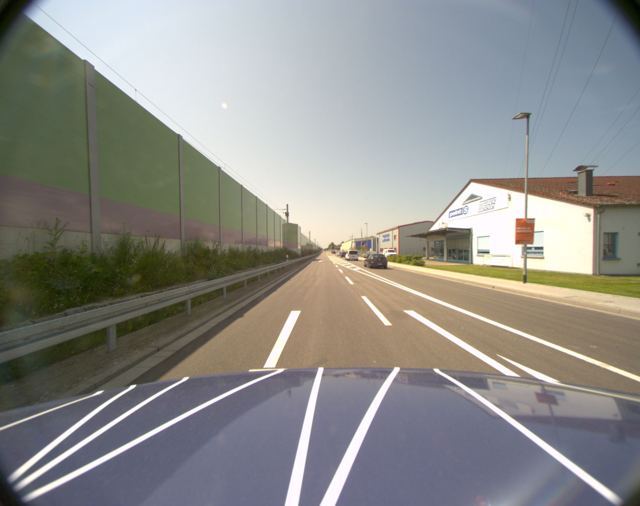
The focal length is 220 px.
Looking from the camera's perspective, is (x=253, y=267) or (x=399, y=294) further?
(x=253, y=267)

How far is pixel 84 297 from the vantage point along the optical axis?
5.06 meters

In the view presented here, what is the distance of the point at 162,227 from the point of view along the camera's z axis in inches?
345

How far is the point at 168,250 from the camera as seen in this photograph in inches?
355

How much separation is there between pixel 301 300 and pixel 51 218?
6667 mm

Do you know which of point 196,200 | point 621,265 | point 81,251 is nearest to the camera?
point 81,251

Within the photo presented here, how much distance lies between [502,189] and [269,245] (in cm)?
2254

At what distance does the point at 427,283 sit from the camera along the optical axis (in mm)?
11988

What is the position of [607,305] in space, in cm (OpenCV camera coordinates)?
(860, 149, 676)

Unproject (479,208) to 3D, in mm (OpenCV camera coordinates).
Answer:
(15503, -4605, 22041)

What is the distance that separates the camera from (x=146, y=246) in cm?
794

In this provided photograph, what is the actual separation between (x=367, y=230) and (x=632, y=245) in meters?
36.9

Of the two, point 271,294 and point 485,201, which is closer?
point 271,294

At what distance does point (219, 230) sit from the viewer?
1345 centimetres

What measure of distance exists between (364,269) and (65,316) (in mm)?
18440

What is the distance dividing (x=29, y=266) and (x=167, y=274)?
2.54m

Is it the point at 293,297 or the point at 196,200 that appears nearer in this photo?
the point at 293,297

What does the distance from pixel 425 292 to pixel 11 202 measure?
12.0m

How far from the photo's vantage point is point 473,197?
83.4 ft

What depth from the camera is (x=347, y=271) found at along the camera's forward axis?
1805 centimetres

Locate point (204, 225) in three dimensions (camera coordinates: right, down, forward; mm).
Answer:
(-6113, -1558, 11719)

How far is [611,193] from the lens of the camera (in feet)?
51.3

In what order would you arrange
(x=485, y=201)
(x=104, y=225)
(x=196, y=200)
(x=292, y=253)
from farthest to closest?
(x=292, y=253) → (x=485, y=201) → (x=196, y=200) → (x=104, y=225)
